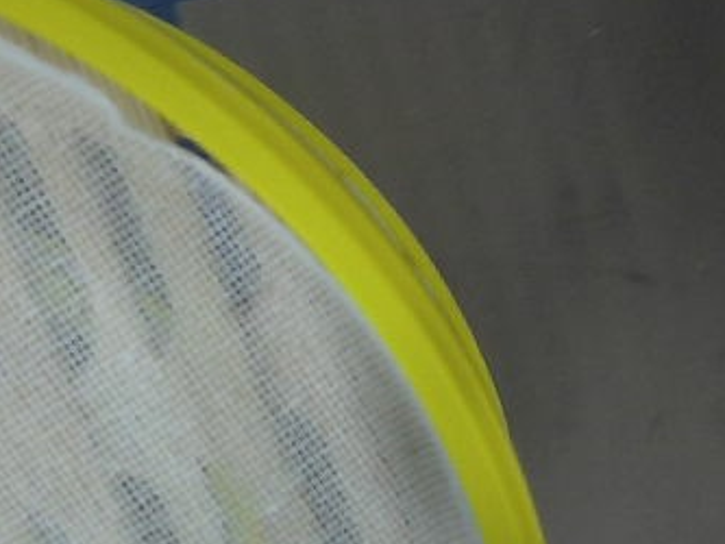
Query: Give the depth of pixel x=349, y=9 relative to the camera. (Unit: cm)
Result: 32.2 centimetres.
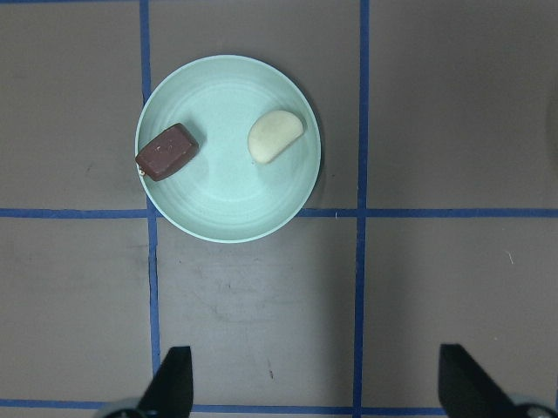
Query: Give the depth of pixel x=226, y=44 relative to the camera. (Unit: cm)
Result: 44.3 centimetres.
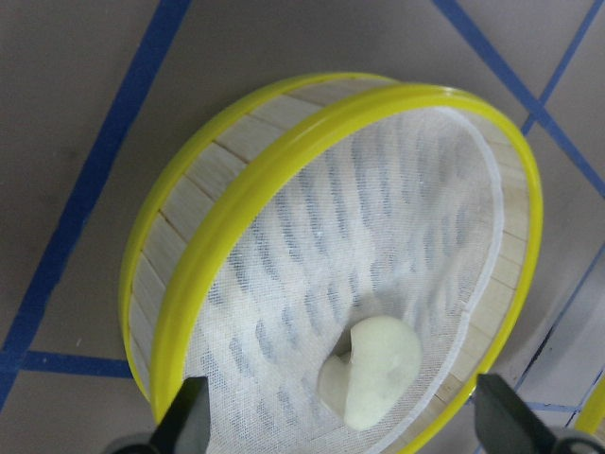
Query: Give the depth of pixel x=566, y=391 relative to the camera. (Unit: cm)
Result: 56.8 centimetres.
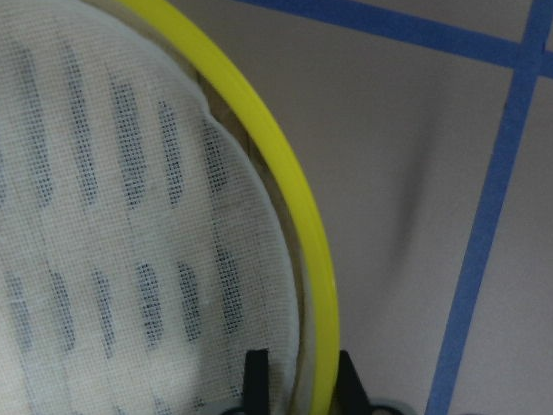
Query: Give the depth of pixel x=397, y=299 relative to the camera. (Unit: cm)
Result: 18.7 centimetres.
